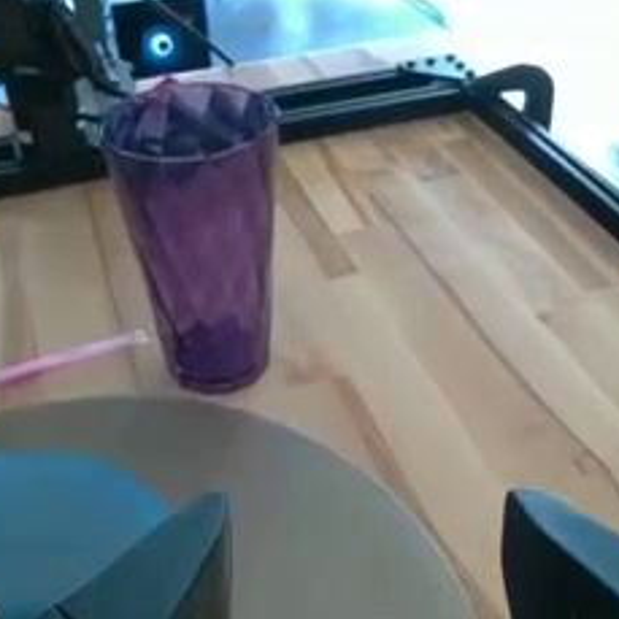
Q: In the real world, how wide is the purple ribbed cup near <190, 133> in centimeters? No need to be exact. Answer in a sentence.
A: It's about 7 centimeters across.
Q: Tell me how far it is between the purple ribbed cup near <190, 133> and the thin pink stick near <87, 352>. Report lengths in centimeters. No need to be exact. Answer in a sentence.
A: They're about 16 centimeters apart.
